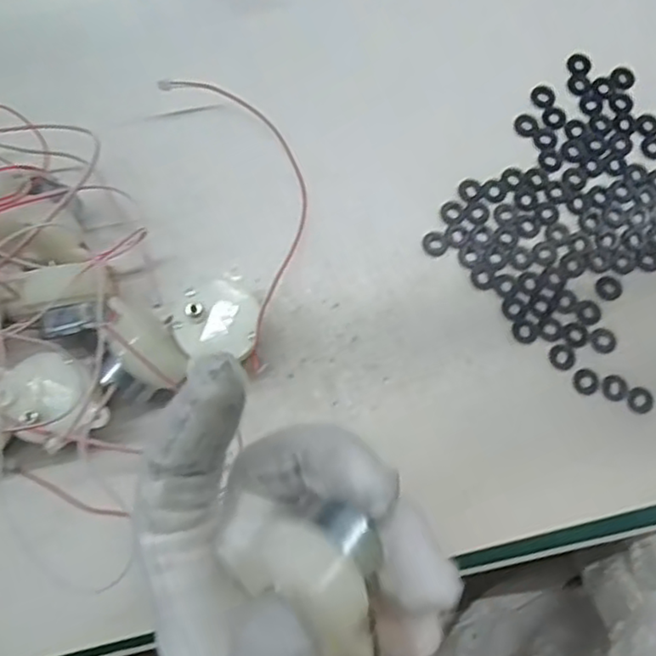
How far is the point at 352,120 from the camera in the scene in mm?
289

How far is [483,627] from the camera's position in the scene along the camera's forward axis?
12.72 inches

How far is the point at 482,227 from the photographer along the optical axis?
283 millimetres

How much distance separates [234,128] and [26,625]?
22.0 cm

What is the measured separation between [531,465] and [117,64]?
0.806 feet

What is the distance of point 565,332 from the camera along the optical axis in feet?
0.892

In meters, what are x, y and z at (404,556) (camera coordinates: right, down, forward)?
(0.020, 0.060, 0.177)

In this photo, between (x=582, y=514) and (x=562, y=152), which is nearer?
(x=582, y=514)

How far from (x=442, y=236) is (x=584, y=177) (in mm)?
69

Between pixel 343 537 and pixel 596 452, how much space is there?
0.473 ft

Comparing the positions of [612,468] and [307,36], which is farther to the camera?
[307,36]

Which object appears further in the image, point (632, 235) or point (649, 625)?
point (632, 235)

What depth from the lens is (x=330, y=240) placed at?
0.919 feet

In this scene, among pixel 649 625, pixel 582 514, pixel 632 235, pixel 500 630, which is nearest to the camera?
pixel 649 625

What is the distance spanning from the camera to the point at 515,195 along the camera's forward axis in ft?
0.937

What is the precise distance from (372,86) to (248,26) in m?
0.064

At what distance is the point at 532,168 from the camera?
289 mm

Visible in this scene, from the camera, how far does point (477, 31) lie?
0.304 metres

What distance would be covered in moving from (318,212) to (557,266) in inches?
4.04

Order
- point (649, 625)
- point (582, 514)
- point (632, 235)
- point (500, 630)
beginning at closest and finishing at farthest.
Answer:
point (649, 625), point (582, 514), point (632, 235), point (500, 630)

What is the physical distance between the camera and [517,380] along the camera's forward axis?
26.7 centimetres

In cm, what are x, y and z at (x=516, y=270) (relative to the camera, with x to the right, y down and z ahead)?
(7.9, -2.4, 27.9)

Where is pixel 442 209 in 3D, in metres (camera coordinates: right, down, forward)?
(0.048, -0.050, 0.283)
